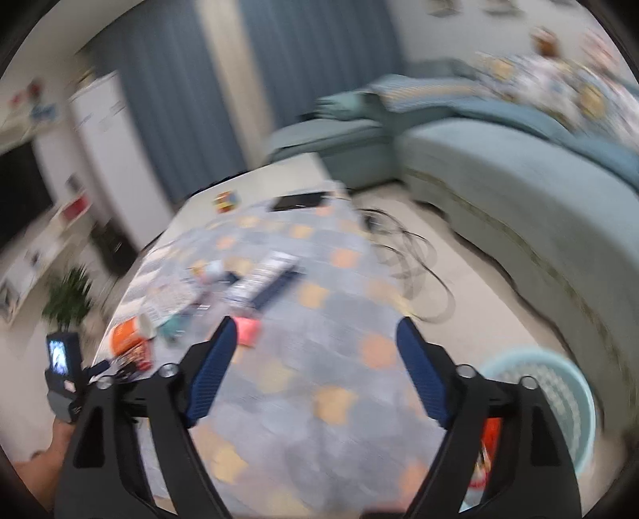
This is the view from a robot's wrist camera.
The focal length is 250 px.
pixel x=274, y=91 z distance from camera - 184 cm
the teal sofa at x=519, y=180 camera depth - 49 cm
camera-to-pixel x=364, y=193 distance - 148 cm
3D dist pixel x=367, y=139 to the teal sofa at x=519, y=180 - 94 cm
